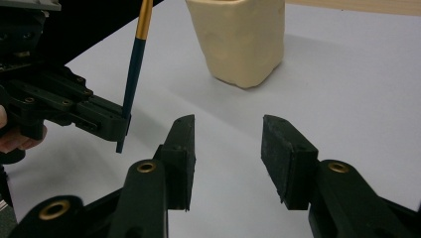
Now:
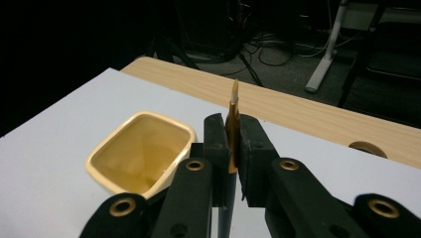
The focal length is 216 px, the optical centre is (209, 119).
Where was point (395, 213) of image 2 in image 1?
on the gripper
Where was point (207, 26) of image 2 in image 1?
out of view
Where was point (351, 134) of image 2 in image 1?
out of view
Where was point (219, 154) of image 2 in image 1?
on the gripper
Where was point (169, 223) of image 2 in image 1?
on the gripper
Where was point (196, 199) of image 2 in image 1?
on the gripper
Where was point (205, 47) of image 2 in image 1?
out of view
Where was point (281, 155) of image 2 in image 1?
[361, 32]
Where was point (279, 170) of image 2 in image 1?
on the gripper
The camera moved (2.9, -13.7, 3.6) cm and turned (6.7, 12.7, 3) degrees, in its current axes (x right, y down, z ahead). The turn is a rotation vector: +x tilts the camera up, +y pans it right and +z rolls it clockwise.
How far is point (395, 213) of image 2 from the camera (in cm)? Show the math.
In image 1: it moves with the camera, so can't triangulate
Depth by eye ≈ 5.5 cm
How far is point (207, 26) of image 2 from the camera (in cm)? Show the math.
In image 1: out of view, so can't triangulate
Depth by eye ≈ 147.6 cm
